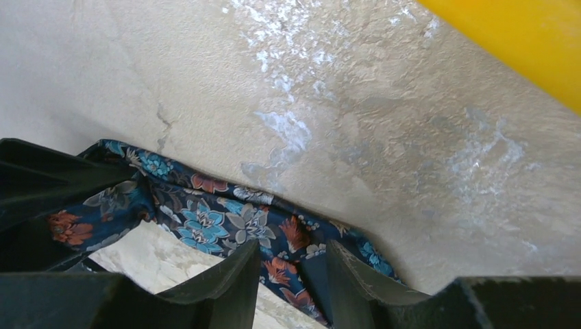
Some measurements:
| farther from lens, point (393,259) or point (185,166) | point (185,166) |
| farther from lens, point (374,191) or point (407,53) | point (374,191) |
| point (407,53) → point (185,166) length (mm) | 151 |
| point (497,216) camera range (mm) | 125 |
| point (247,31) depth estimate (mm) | 136 |
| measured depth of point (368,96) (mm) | 125 |
